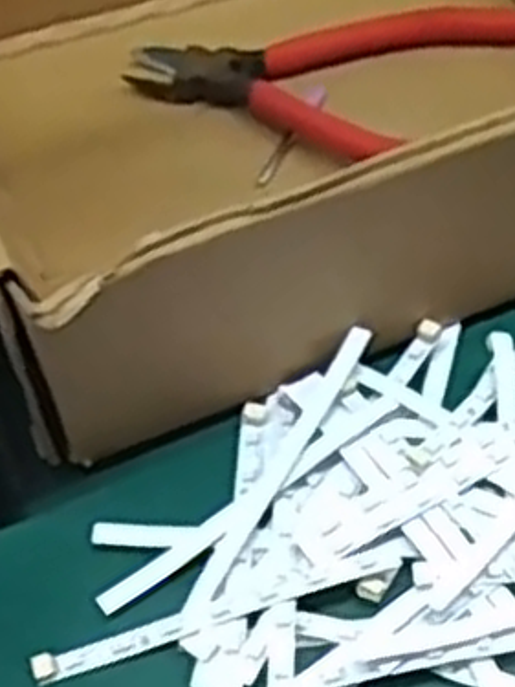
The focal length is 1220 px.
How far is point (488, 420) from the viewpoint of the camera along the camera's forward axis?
1.017ft

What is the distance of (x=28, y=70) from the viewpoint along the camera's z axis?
16.06 inches

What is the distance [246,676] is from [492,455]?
0.275 feet

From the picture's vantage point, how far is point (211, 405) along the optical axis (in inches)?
12.51

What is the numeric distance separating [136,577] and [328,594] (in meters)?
0.05

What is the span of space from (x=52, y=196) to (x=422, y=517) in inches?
6.07

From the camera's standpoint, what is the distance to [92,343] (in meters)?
0.31

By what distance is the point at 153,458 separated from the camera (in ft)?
1.04

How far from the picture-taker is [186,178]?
385 millimetres

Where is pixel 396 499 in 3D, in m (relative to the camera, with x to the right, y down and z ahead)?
(0.034, 0.038, 0.294)

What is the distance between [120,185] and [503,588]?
174mm

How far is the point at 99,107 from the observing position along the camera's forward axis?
1.309 feet

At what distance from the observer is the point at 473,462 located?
11.89 inches

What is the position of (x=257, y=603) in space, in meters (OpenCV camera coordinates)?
(0.000, 0.061, 0.283)

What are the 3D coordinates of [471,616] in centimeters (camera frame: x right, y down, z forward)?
(5.0, 6.4, 27.7)

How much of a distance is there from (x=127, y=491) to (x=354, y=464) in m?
0.06

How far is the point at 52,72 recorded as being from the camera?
40.7 centimetres
